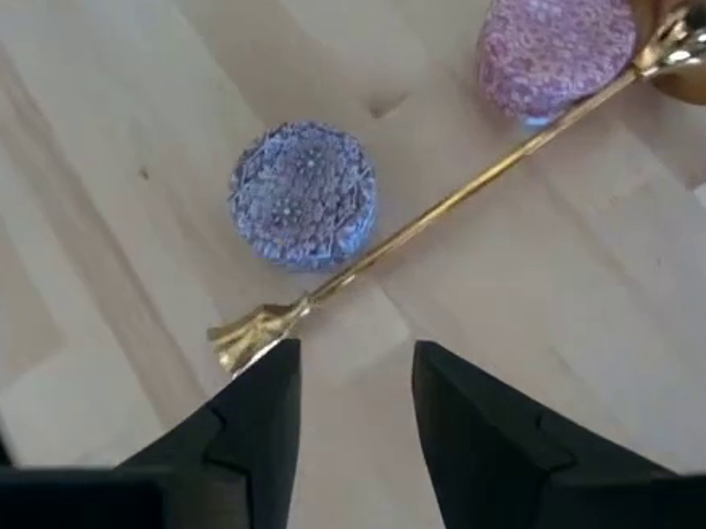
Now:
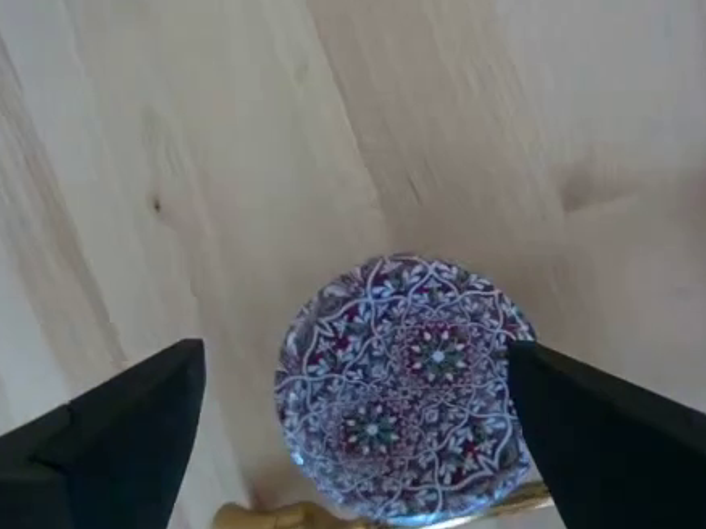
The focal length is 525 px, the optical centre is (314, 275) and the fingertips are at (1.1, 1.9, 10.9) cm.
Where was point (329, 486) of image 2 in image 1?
[270, 247]
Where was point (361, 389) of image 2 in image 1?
[276, 191]
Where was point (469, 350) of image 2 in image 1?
[325, 154]
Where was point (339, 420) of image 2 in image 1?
[267, 210]
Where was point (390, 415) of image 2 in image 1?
[294, 201]
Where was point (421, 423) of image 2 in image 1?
[311, 200]
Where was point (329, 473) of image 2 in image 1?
[268, 239]
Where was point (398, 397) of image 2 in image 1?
[296, 191]
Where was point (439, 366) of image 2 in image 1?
[312, 168]
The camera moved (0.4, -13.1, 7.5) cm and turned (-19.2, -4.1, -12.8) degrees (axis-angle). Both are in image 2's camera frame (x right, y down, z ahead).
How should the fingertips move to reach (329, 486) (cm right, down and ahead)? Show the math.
In image 1: (270, 247)
Lens distortion: small
Corrected for the turn = (270, 247) rotated by (19.2, 4.1, 12.8) degrees = (334, 56)
Disparity in y = 56 − 486 = -430 px
Pixels from centre = 56 − 275 = -219 px
Depth = (focal length × move down − pixels from centre × move ahead) ÷ disparity = (525 × (-13.1) − (-219) × 7.5) ÷ (-430) = (-6877.5 − (-1642.5)) ÷ (-430) = -5235 ÷ (-430) = 12.2 cm
Right of the camera = (x − centre x) × depth ÷ focal length = (329 − 314) × 12.2 ÷ 525 = 0.3 cm
Down from the camera = (y − centre y) × depth ÷ focal length = (486 − 275) × 12.2 ÷ 525 = 4.9 cm
From the fingertips = (right, down, depth) − fingertips = (0.3, 4.9, 12.2) − (1.1, 1.9, 10.9) = (-0.8, 3.0, 1.3) cm
If I closed now, would that point be between the fingertips? no
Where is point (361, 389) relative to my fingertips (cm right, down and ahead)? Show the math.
In image 1: (276, 191)
Lens distortion: small
Corrected for the turn = (276, 191) rotated by (19.2, 4.1, 12.8) degrees = (355, -9)
Disparity in y = -9 − 389 = -398 px
Pixels from centre = -9 − 275 = -284 px
Depth = (focal length × move down − pixels from centre × move ahead) ÷ disparity = (525 × (-13.1) − (-284) × 7.5) ÷ (-398) = (-6877.5 − (-2130)) ÷ (-398) = -4747.5 ÷ (-398) = 11.9 cm
Right of the camera = (x − centre x) × depth ÷ focal length = (361 − 314) × 11.9 ÷ 525 = 1.1 cm
Down from the camera = (y − centre y) × depth ÷ focal length = (389 − 275) × 11.9 ÷ 525 = 2.6 cm
From the fingertips = (right, down, depth) − fingertips = (1.1, 2.6, 11.9) − (1.1, 1.9, 10.9) = (0.0, 0.7, 1.0) cm
If I closed now, would that point be between the fingertips? maybe
